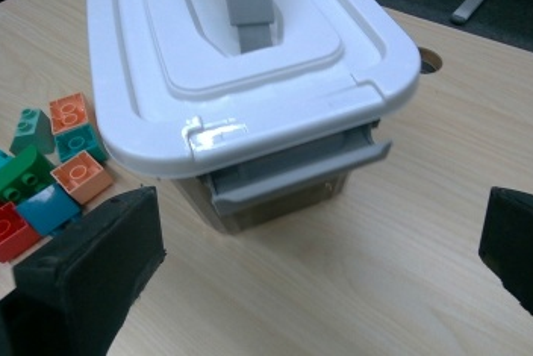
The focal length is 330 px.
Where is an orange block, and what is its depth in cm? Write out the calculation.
Location: (84, 178)
Edge pixels: (69, 161), (96, 194)
Apparent span = sqrt((96 - 69)^2 + (194 - 161)^2) = 43 px
Actual span ≈ 3.6 cm
Depth = focal length * actual span / apparent span = 330 * 3.6 / 43 = 27.6 cm
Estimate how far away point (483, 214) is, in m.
0.27
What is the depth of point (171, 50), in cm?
18.1
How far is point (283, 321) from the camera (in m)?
0.23
